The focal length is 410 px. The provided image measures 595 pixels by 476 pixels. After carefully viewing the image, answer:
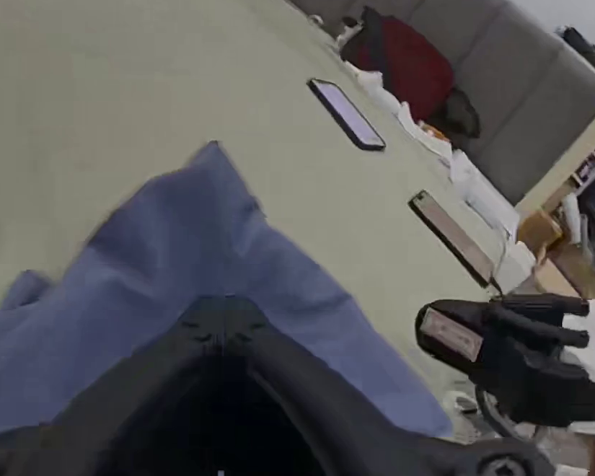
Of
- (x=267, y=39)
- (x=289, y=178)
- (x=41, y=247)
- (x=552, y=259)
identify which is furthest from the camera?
(x=552, y=259)

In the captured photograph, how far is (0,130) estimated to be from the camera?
0.760 feet

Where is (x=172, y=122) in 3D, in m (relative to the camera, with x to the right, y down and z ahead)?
(-0.118, -0.108, 0.363)

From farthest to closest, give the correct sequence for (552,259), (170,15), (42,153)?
1. (552,259)
2. (170,15)
3. (42,153)

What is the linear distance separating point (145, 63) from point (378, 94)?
523mm

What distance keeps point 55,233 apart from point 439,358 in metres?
0.243

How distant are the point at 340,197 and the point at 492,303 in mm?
263

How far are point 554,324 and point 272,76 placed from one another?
50.6cm

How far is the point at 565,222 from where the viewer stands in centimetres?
202.2

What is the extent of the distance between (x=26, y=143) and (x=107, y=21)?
26.2 centimetres

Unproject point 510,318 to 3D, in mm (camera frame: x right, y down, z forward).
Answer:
(114, 48, 205)

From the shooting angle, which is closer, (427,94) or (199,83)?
(199,83)

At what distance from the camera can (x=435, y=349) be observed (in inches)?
9.37

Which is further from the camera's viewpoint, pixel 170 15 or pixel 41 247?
pixel 170 15

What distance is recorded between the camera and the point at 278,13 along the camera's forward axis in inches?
33.67

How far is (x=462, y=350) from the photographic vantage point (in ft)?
0.732

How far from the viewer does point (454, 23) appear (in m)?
0.807

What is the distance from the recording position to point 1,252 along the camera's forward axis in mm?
191

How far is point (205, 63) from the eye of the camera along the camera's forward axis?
0.482m

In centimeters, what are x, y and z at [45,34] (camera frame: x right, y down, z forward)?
(-25.5, -19.7, 32.2)

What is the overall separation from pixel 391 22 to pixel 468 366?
0.792 meters

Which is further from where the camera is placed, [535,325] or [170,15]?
[170,15]

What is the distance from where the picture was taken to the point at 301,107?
0.570 metres
